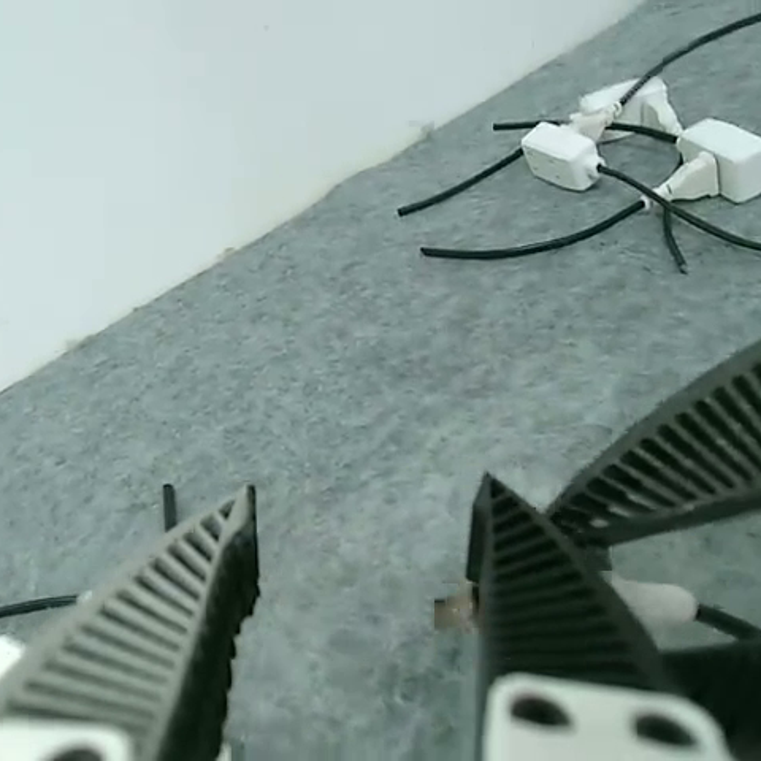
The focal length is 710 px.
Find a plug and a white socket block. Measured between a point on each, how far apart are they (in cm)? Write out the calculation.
Plug: at (563, 157), depth ≈ 41.1 cm
White socket block: at (742, 154), depth ≈ 35.6 cm
Difference across the image ≈ 7.3 cm
Depth difference = 41.1 - 35.6 = 5.5 cm
Distance = sqrt(difference across the image^2 + depth difference^2) = sqrt(7.3^2 + 5.5^2) = 9.1 cm
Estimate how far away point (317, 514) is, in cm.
29.3
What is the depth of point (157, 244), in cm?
47.8
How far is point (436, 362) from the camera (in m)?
0.340
